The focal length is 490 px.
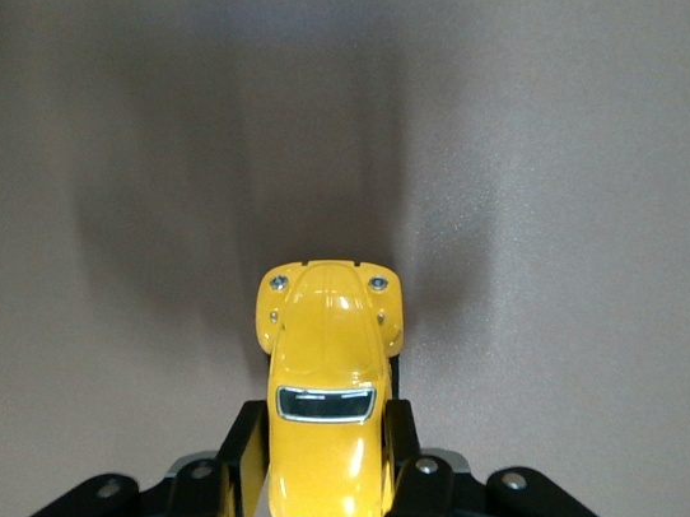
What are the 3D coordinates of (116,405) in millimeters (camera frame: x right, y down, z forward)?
(-85, 55, 187)

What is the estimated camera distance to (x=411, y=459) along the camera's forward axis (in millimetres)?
120

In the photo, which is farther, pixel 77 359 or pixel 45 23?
pixel 77 359

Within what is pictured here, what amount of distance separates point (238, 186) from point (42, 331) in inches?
3.60

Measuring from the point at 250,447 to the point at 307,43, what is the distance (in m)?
0.119

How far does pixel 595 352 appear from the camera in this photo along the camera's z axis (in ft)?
0.554

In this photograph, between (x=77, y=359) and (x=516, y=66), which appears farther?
(x=77, y=359)

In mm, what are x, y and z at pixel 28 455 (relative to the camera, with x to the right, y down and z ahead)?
(-122, 76, 195)

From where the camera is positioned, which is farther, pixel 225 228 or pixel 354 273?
pixel 225 228

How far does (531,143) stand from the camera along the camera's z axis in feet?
0.502

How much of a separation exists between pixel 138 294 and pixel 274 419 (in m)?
0.071

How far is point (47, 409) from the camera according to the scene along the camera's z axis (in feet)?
0.620

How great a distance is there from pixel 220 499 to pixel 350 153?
0.103m

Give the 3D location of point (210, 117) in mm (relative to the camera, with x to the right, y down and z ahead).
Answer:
(-43, -45, 157)

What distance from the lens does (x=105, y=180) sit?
16.5 centimetres

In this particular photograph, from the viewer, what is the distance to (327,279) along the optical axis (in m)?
0.144

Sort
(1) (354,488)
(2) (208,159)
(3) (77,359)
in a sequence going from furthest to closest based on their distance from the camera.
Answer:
(3) (77,359) > (2) (208,159) > (1) (354,488)

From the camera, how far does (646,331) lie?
166 mm

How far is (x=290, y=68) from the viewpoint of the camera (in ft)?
0.499

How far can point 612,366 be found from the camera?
0.557 feet

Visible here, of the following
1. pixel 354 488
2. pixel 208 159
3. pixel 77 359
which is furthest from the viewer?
pixel 77 359

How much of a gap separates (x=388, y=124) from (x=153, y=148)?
7.7 centimetres

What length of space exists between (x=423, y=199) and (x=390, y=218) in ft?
0.041
